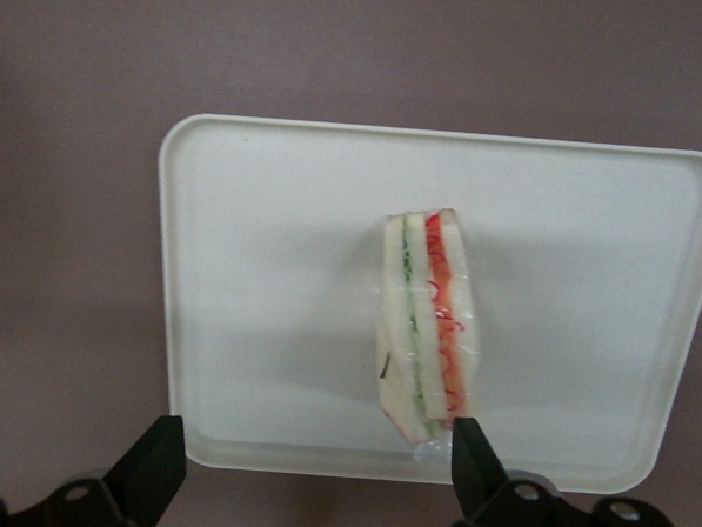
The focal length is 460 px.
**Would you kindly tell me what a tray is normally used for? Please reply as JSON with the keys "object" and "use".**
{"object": "tray", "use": "holding or carrying items"}

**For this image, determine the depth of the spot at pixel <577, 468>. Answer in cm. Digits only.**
36.1

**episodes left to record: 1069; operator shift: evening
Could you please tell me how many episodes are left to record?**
1069 episodes

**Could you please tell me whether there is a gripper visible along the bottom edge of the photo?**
Yes, there is.

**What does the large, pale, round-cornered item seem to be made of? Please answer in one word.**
Plastic

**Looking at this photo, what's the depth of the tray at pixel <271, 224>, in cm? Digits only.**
32.1

